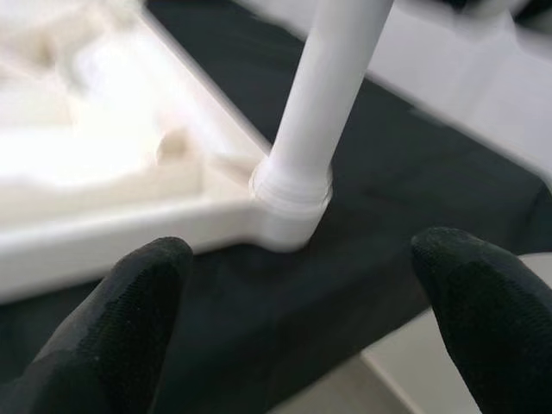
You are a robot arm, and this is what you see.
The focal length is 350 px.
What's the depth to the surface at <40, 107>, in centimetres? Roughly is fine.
28

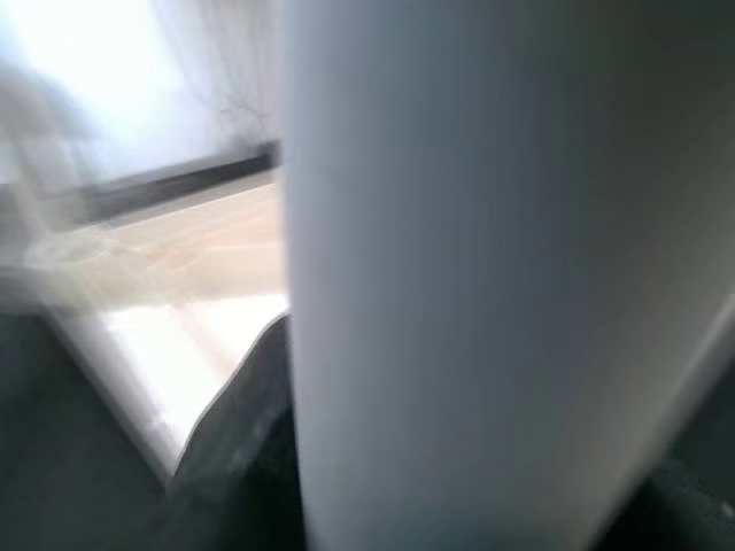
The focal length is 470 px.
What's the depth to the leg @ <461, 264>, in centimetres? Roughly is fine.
5

